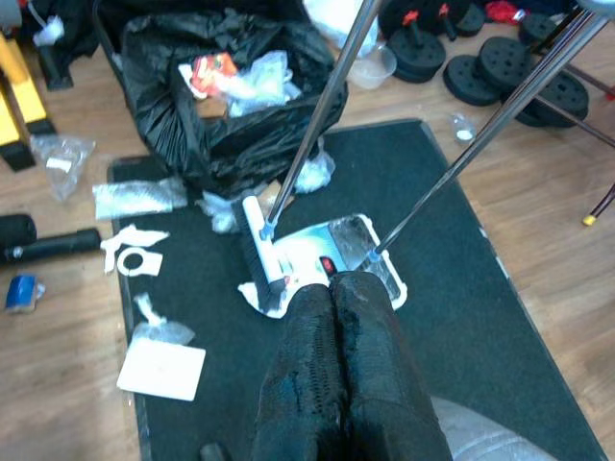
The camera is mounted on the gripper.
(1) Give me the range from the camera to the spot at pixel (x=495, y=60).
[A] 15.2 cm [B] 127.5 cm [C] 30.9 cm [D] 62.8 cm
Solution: B
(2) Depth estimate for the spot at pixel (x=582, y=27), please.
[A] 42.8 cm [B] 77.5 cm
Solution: A
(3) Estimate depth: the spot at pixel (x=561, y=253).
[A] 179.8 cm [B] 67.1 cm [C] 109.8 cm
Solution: C
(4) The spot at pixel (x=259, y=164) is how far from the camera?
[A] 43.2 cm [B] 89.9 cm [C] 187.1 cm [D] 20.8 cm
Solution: B
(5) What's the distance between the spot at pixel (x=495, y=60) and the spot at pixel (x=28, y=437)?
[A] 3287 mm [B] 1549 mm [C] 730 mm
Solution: B
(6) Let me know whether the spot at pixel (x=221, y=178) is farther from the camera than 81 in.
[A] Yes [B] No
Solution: B
